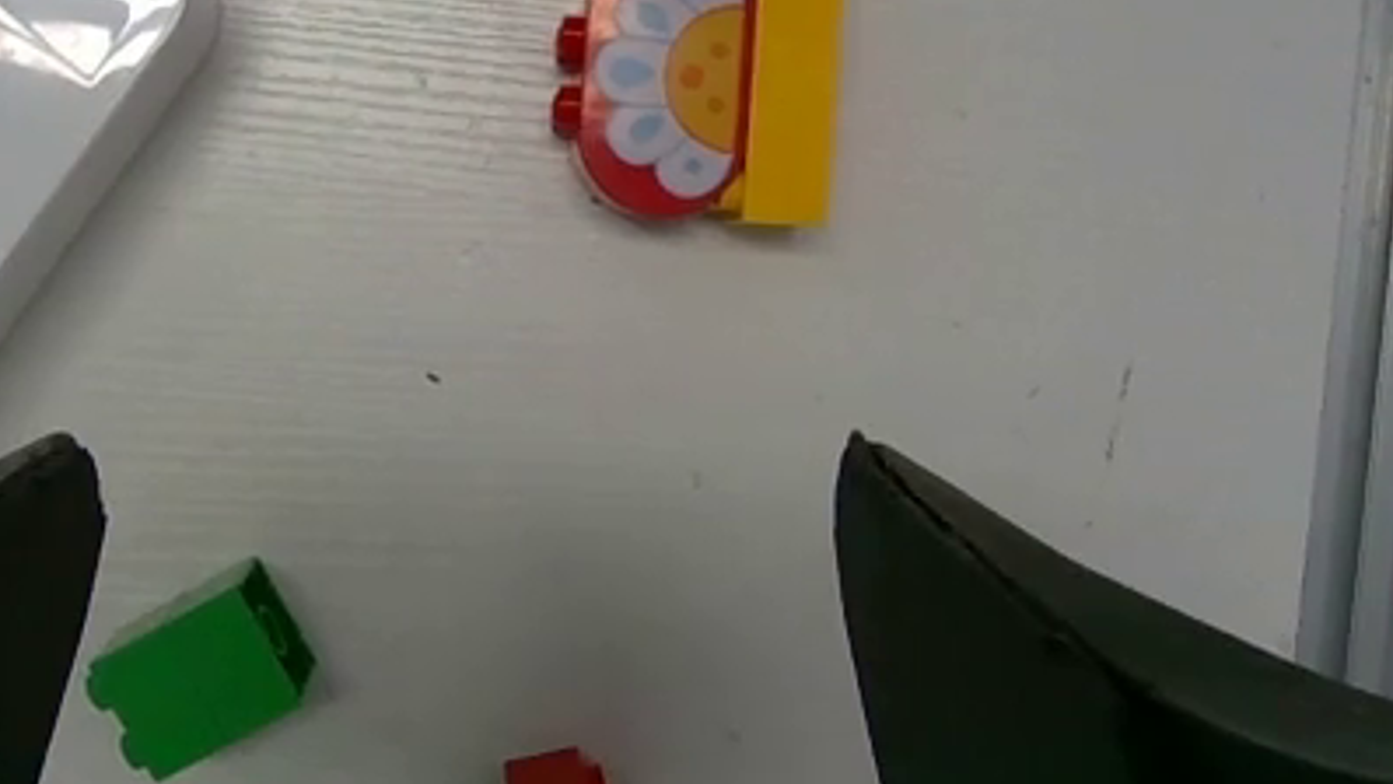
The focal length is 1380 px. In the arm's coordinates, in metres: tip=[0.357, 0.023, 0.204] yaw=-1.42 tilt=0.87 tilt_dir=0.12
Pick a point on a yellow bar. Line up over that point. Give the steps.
Yellow bar: pixel (796, 85)
Going straight down, the gripper lands at: (470, 374)
Offset right in the image ~ 0.073 m
Offset up in the image ~ 0.067 m
Image right, in the arm's axes = (cos(yaw), sin(yaw)) = (cos(-1.42), sin(-1.42)) = (0.150, -0.989)
Image up, in the arm's axes = (-sin(yaw), cos(yaw)) = (0.989, 0.150)
Move = offset right * image right + offset up * image up = 0.073 * (0.150, -0.989) + 0.067 * (0.989, 0.150) = (0.077, -0.062) m
Target = tip + move = (0.357, 0.023) + (0.077, -0.062) = (0.434, -0.039) m
Distance to move = sqrt(0.077**2 + (-0.062)**2) = 0.099 m
Lined up before the move (within 0.02 m)? 0.099 >= 0.02, so no
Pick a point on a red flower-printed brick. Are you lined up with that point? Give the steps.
Red flower-printed brick: pixel (659, 85)
Going straight down, the gripper lands at: (470, 374)
Offset right in the image ~ 0.042 m
Offset up in the image ~ 0.066 m
Image right, in the arm's axes = (cos(yaw), sin(yaw)) = (cos(-1.42), sin(-1.42)) = (0.150, -0.989)
Image up, in the arm's axes = (-sin(yaw), cos(yaw)) = (0.989, 0.150)
Move = offset right * image right + offset up * image up = 0.042 * (0.150, -0.989) + 0.066 * (0.989, 0.150) = (0.072, -0.032) m
Target = tip + move = (0.357, 0.023) + (0.072, -0.032) = (0.429, -0.009) m
Distance to move = sqrt(0.072**2 + (-0.032)**2) = 0.079 m
Lined up (within 0.02 m)? 0.079 >= 0.02, so no
